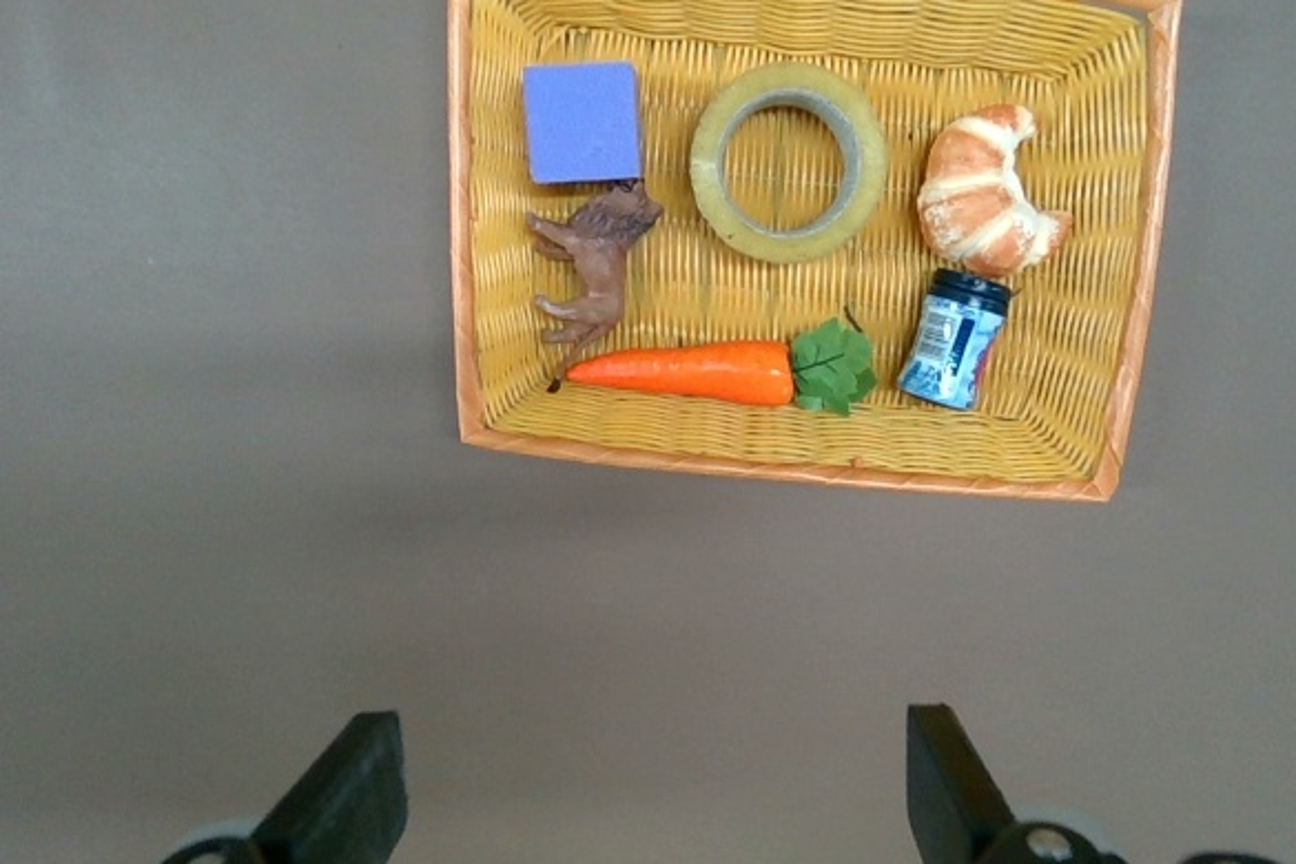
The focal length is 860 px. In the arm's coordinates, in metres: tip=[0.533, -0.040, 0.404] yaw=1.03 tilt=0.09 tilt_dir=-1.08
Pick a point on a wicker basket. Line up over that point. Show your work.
Wicker basket: at (942, 40)
Where the gripper would land: (717, 390)
Gap right in the image ~ 0.132 m
Gap up in the image ~ 0.203 m
Image right, in the arm's axes = (cos(yaw), sin(yaw)) = (cos(1.03), sin(1.03)) = (0.515, 0.857)
Image up, in the arm's axes = (-sin(yaw), cos(yaw)) = (-0.857, 0.515)
Move = gap right * image right + gap up * image up = 0.132 * (0.515, 0.857) + 0.203 * (-0.857, 0.515) = (-0.106, 0.218) m
Goal = tip + move = (0.533, -0.040) + (-0.106, 0.218) = (0.427, 0.178) m
Length of the move = sqrt((-0.106)**2 + 0.218**2) = 0.242 m
Lined up to begin with (within 0.02 m)? 0.242 >= 0.02, so no
